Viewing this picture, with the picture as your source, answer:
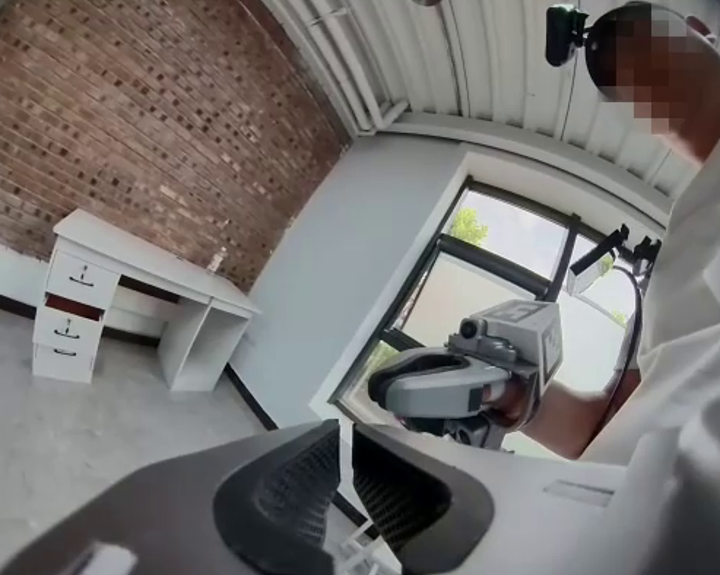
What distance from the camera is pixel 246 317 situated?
1.347m

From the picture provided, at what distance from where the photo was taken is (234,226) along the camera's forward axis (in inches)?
61.17

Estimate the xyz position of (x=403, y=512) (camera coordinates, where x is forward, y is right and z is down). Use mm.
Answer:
(56, 18, 81)

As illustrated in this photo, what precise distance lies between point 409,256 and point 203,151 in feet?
5.075

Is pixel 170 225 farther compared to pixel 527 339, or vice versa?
pixel 170 225

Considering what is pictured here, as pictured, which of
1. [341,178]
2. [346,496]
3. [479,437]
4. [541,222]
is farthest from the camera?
[341,178]

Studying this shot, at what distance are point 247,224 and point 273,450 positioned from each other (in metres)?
1.878

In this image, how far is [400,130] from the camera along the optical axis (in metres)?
1.879

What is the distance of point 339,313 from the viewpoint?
1.464 metres

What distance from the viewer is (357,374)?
155.0 cm

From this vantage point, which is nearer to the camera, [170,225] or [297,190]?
[170,225]

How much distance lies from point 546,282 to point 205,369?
243.1cm

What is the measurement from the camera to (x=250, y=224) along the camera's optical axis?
1654mm

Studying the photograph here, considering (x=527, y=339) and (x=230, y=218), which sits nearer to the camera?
(x=527, y=339)

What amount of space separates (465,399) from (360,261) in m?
1.452

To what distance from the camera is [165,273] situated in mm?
864

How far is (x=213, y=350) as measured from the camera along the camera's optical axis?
1342mm

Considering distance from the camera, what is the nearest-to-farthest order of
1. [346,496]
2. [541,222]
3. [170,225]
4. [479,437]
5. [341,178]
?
[479,437], [346,496], [170,225], [541,222], [341,178]

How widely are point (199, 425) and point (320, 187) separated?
2116mm

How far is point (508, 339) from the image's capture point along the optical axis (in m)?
0.163

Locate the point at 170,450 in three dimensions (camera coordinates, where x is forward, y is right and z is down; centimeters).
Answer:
(67.6, -92.2, 76.9)

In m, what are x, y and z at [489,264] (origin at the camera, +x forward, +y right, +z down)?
(1.478, 0.923, -0.177)

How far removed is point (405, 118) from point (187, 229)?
2.058 m
